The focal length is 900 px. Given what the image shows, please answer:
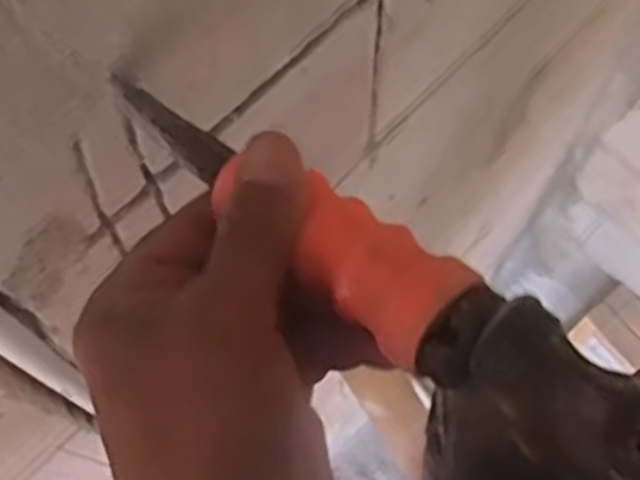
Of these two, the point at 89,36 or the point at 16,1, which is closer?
the point at 16,1

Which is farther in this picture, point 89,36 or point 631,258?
point 631,258

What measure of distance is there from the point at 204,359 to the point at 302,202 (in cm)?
5.2

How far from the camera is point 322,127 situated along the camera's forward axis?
1.640 feet

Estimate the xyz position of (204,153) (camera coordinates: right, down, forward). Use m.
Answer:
(-0.039, -0.029, 0.303)

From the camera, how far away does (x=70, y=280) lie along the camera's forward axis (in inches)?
16.43

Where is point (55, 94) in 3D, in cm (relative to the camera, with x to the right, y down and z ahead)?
(-9.1, -5.0, 31.1)

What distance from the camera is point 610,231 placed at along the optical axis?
5.400 feet

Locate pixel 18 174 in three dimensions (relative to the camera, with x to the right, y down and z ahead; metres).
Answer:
(-0.109, -0.024, 0.328)

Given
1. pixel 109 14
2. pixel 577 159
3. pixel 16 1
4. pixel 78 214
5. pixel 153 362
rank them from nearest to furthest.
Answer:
pixel 153 362, pixel 16 1, pixel 109 14, pixel 78 214, pixel 577 159

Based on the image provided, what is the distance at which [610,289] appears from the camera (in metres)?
1.85

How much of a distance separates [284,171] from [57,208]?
14.8 centimetres

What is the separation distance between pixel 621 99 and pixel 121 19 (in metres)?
1.15

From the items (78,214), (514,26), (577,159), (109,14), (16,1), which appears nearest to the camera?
(16,1)

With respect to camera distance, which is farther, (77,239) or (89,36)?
(77,239)

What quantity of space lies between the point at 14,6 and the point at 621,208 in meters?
1.42

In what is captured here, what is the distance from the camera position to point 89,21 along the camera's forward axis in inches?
11.66

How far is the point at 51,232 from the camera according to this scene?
375mm

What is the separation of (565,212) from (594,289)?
200 millimetres

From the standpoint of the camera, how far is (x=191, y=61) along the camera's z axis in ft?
1.19

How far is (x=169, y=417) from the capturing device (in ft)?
0.78

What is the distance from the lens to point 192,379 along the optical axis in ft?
0.79

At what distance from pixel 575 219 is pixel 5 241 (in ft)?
4.96
